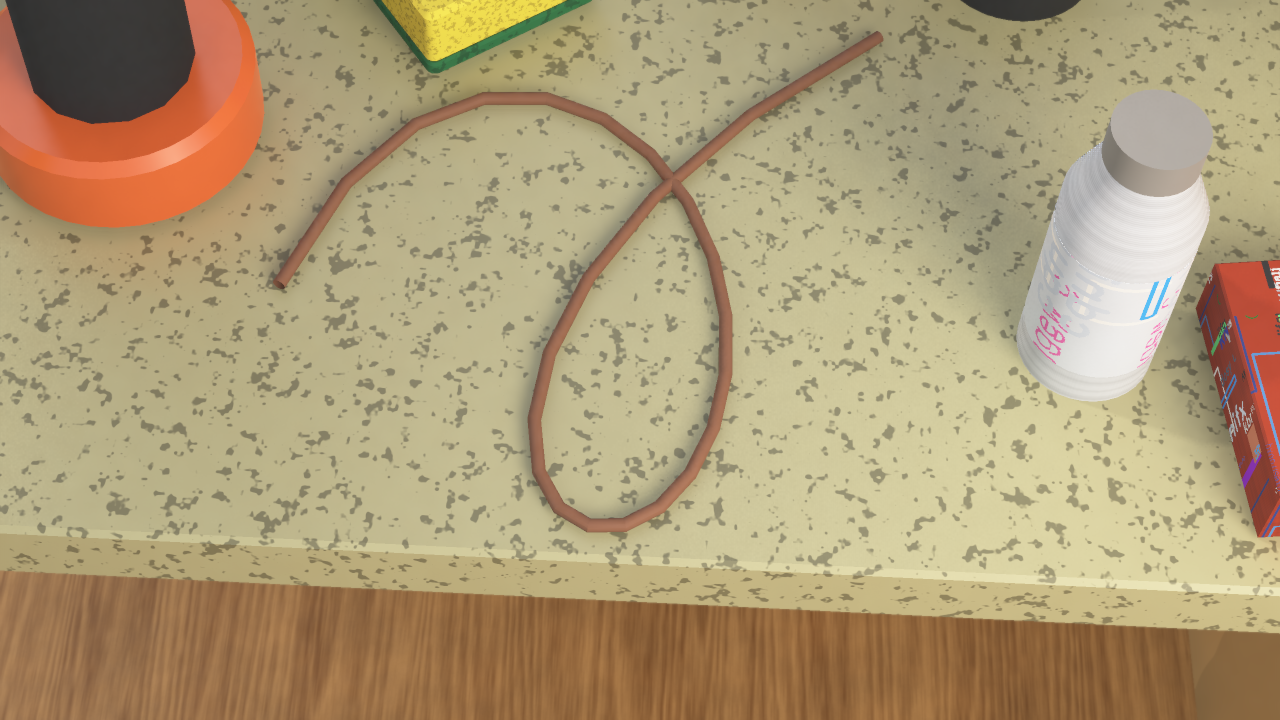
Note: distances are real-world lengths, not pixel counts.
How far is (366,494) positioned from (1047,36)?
0.309 metres

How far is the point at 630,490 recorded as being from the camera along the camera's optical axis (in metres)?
0.715

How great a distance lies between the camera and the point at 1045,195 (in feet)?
2.573

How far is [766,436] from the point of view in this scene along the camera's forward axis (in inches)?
28.64

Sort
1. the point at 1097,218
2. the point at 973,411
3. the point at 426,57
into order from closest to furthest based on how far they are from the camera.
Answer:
the point at 1097,218 → the point at 973,411 → the point at 426,57

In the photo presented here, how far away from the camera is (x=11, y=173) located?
75.4cm

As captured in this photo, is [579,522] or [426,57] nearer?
[579,522]

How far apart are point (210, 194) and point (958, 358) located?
0.856 ft

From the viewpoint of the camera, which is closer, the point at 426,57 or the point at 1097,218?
the point at 1097,218

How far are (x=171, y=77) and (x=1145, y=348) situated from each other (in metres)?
0.333

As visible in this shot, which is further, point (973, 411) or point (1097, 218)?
point (973, 411)

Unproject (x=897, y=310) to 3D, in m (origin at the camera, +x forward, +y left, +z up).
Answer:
(0.756, -0.087, 0.017)

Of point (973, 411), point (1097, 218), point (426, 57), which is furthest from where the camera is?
point (426, 57)

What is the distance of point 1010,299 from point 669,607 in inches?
30.66

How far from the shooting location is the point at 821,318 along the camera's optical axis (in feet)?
2.471

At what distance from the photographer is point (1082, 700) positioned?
1.480 meters

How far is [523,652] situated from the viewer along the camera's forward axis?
1487 millimetres

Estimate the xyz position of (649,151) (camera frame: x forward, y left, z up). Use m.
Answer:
(0.784, -0.003, 0.073)

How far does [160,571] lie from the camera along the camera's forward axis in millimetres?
720

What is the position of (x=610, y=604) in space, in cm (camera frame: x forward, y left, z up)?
(150.8, 2.0, -16.5)

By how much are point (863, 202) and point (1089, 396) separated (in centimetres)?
10.7

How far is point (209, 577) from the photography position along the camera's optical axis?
0.722 m

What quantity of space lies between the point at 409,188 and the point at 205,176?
7.0 cm
